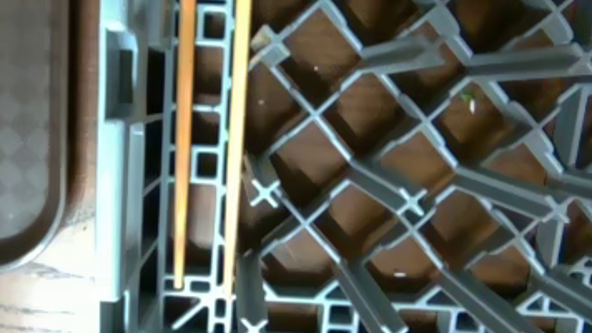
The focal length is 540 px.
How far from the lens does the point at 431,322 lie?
30.5cm

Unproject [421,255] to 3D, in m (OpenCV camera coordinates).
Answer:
(0.066, 0.048, 0.301)

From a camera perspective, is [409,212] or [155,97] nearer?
[155,97]

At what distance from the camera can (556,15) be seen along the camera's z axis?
0.885 feet

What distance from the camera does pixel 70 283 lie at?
0.281 meters

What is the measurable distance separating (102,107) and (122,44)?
0.079ft

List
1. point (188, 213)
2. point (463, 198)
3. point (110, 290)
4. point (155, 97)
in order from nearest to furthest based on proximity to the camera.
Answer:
point (110, 290)
point (155, 97)
point (188, 213)
point (463, 198)

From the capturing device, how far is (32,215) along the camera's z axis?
0.890ft

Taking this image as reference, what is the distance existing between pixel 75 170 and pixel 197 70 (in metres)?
0.083

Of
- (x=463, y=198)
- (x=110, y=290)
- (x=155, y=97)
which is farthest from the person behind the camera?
(x=463, y=198)

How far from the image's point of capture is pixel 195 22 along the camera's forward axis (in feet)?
0.847

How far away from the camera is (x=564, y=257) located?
1.001ft

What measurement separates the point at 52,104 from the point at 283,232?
0.136m

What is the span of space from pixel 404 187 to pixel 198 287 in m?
0.126

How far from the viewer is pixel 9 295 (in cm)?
27.7

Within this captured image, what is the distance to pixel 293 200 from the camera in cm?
29.0

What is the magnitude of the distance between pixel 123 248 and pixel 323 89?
0.463 feet

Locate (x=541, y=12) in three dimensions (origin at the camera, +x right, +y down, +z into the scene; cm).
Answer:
(11.3, -7.1, 27.6)

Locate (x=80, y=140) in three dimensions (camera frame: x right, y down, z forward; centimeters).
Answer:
(-11.3, -1.4, 27.2)

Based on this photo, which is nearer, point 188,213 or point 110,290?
point 110,290

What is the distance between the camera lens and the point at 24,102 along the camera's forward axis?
10.38 inches

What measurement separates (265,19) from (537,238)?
0.597 feet

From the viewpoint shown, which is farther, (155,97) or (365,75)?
(365,75)
